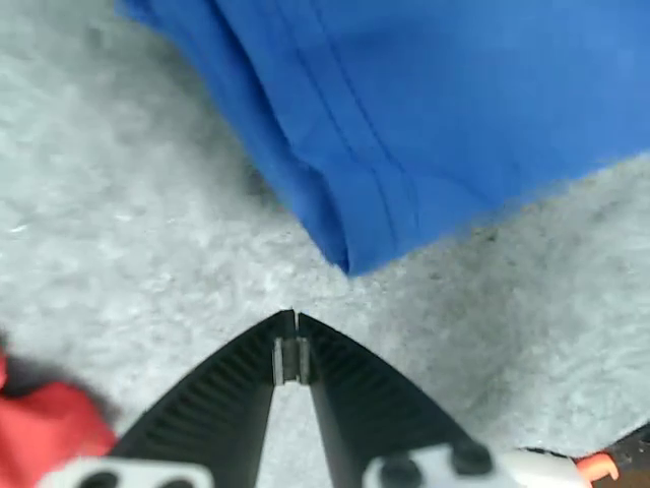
Please compute the straight-line distance between point <589, 320> and point <300, 226>. (Unit: cm) 12.3cm
I wonder if point <632, 414> is further away from the camera than point <302, 166>. Return a boolean. True
Point <300, 226> or point <123, 19>: which one is farther away from the camera? Point <300, 226>
